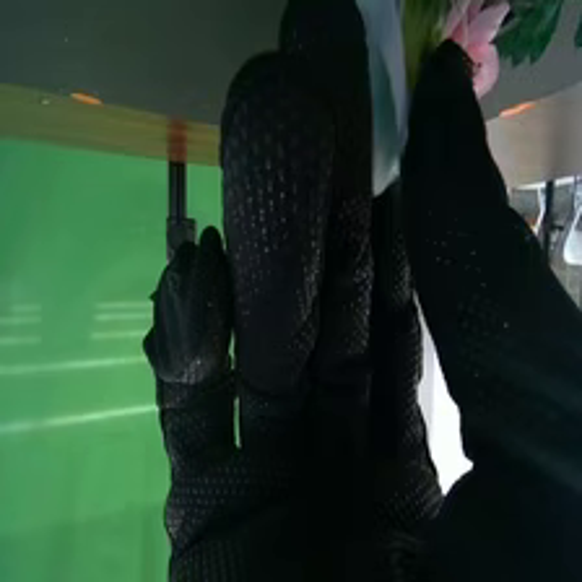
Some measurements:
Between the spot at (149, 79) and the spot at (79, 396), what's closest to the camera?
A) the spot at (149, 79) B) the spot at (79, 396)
A) the spot at (149, 79)

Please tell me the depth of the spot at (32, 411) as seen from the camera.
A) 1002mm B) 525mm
A) 1002mm

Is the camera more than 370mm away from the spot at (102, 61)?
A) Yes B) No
B) No

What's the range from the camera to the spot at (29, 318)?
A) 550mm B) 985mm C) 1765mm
B) 985mm

